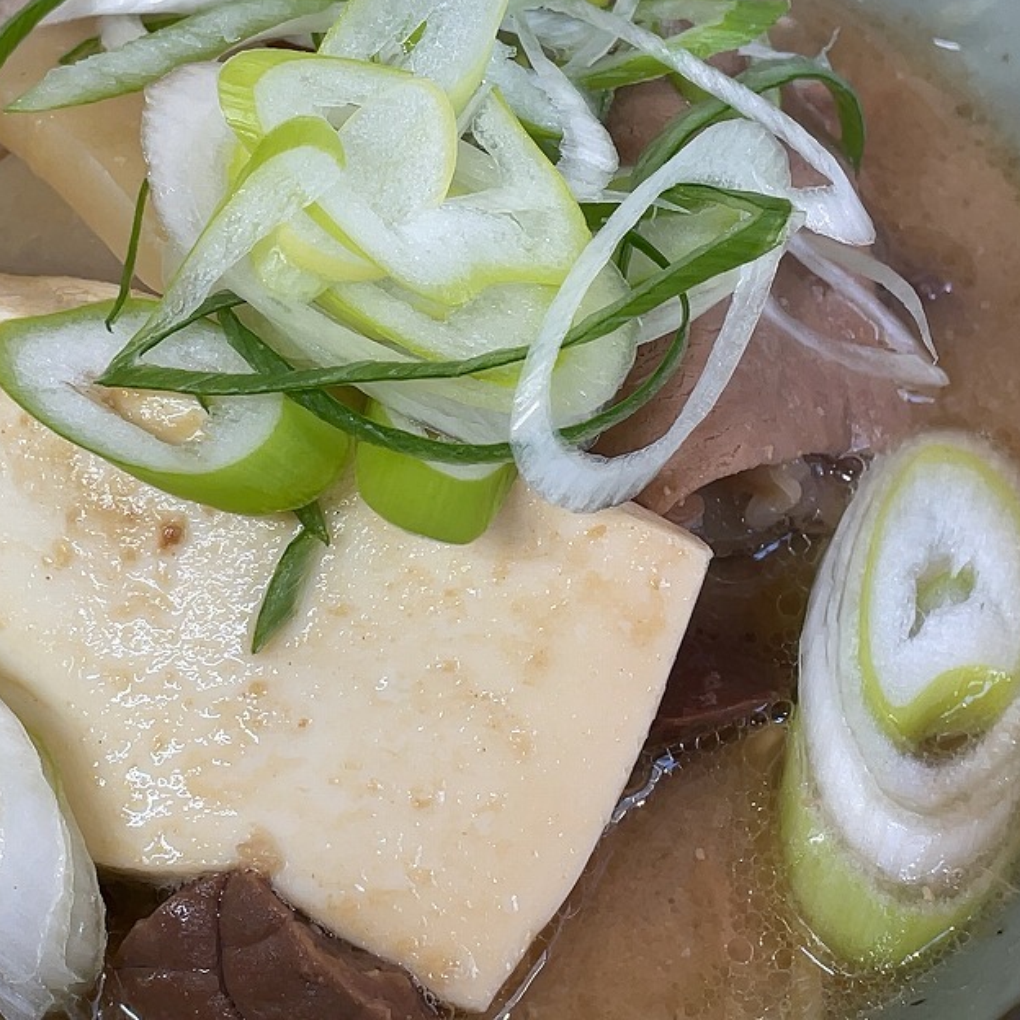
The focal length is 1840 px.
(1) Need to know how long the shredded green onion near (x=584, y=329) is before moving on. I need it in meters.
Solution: The estimate for the length of the shredded green onion near (x=584, y=329) is 0.043 m.
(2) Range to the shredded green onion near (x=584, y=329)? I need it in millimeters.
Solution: Looking through the camera, the shredded green onion near (x=584, y=329) is about 112 mm away.
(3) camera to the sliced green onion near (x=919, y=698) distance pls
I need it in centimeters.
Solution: The sliced green onion near (x=919, y=698) appears at a camera distance of 12.8 cm.
